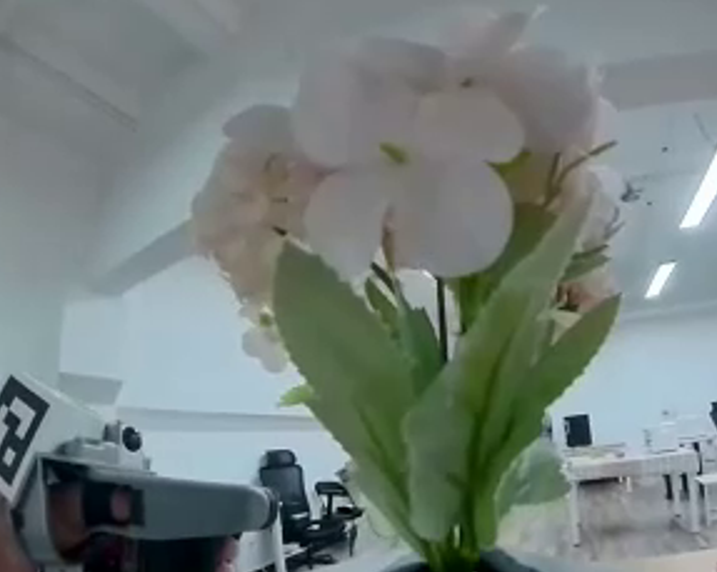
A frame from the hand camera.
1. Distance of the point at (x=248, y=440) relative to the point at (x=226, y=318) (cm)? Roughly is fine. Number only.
108
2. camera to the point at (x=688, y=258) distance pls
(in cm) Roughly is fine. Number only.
463
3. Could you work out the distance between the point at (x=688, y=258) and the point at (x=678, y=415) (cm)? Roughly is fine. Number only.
261
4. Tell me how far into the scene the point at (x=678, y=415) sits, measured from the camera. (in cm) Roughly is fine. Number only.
417
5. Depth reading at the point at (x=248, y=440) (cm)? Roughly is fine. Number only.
319
